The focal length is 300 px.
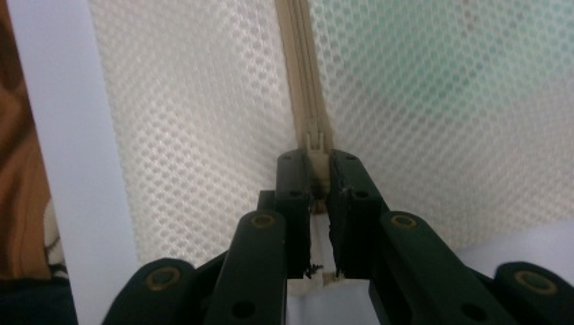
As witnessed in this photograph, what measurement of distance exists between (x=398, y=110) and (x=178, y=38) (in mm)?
98

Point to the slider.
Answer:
(317, 145)

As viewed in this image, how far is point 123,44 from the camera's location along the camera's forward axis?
4.95 inches

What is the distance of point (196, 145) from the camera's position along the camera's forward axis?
12.7 centimetres

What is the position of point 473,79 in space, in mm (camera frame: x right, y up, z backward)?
(78, 35, -123)

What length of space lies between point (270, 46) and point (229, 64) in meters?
0.019

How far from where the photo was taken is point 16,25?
130 mm

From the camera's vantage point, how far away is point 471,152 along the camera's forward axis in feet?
0.412

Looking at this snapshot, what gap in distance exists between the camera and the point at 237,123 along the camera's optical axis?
12.6cm

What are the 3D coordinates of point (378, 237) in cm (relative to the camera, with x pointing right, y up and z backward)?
(2.2, -1.8, -7.2)

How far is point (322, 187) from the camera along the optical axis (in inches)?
3.82

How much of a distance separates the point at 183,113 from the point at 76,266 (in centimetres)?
8.4

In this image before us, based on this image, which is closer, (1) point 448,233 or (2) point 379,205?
(2) point 379,205

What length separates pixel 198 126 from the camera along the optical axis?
12.6cm

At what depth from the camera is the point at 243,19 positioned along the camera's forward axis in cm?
12.3

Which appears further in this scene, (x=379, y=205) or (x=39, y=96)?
(x=39, y=96)
